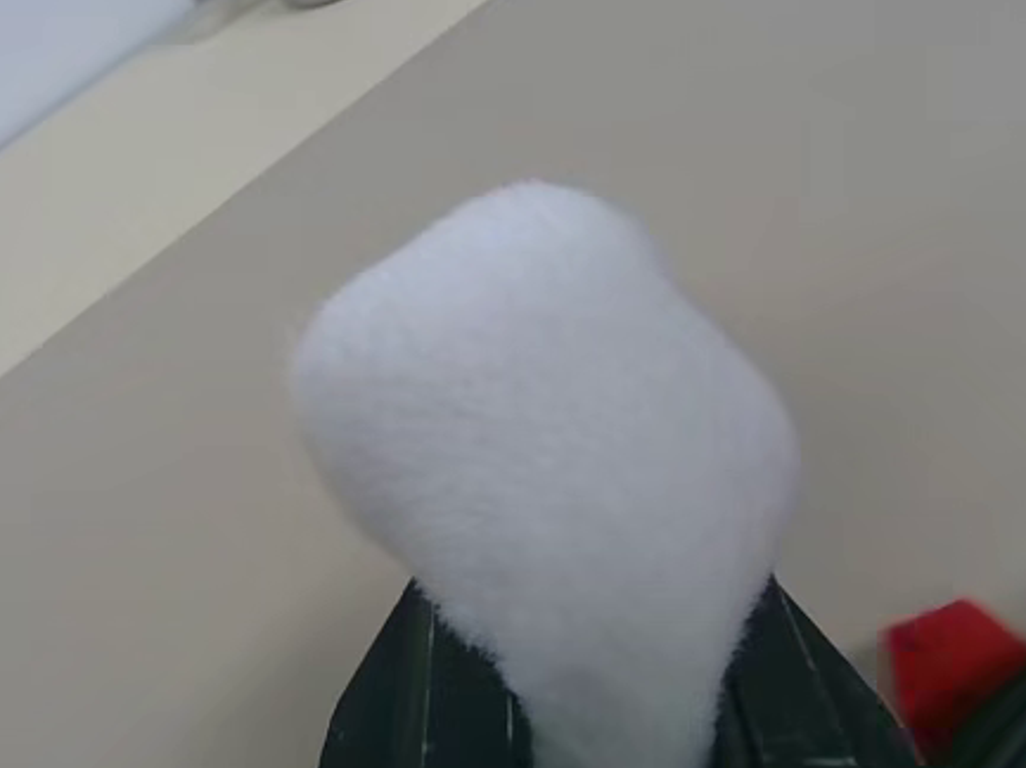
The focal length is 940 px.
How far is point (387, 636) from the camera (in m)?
0.07
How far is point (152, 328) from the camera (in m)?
0.31
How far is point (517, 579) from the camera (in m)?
0.06
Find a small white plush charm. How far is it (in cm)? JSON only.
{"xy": [527, 413], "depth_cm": 6.5}
